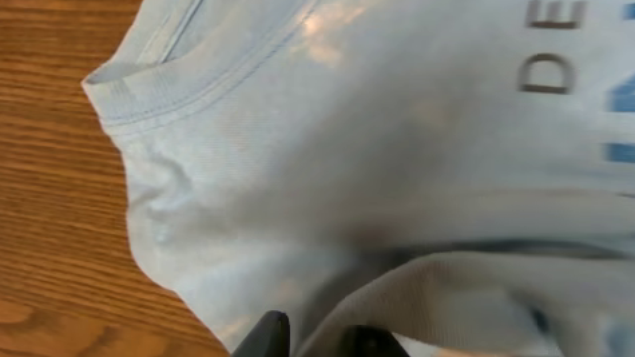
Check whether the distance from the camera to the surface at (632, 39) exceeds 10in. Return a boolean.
False

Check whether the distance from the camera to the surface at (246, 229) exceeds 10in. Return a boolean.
False

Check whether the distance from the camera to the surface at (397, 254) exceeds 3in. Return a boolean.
True

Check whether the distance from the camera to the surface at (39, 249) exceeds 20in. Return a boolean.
False

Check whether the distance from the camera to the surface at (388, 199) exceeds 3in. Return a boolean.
True

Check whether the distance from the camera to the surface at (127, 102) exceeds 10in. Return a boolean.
False

